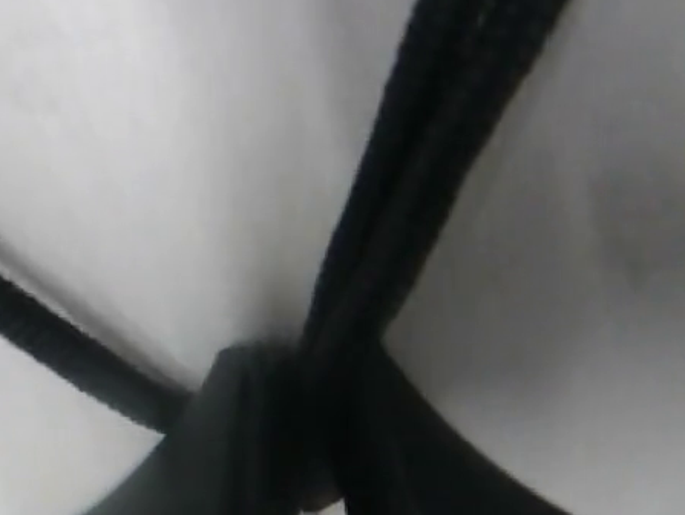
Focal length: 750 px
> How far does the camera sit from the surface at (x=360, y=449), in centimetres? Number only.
9.6
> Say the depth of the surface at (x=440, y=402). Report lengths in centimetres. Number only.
14.7
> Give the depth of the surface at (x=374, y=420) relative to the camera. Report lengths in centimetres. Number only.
9.2
